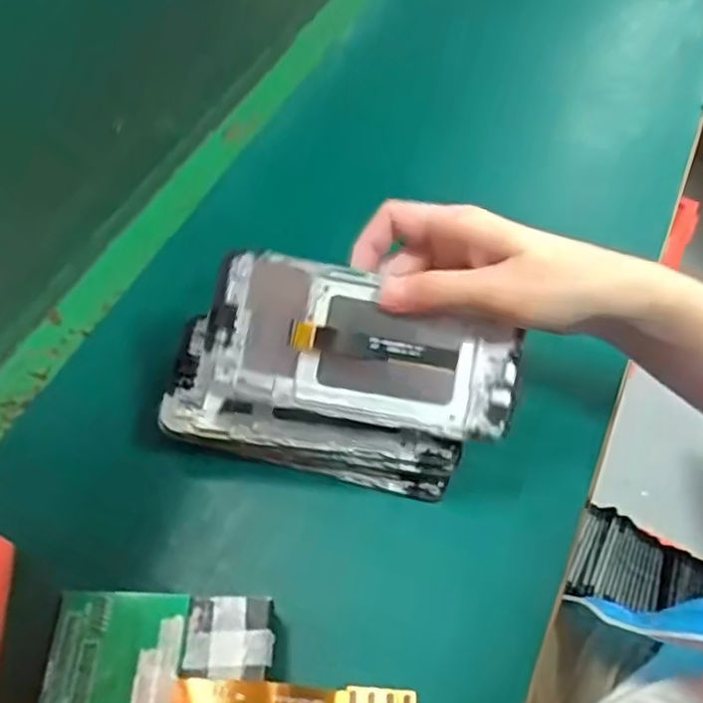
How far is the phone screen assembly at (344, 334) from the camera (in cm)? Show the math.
Endpoints: (208, 328), (517, 371)
Actual span ~ 15.7 cm
Span in the image = sqrt((517 - 208)**2 + (371 - 328)**2) = 312 px
Focal length ~ 680 px
Distance from the camera = focal length * actual span / span in the image = 680 * 15.7 / 312 = 34.2 cm
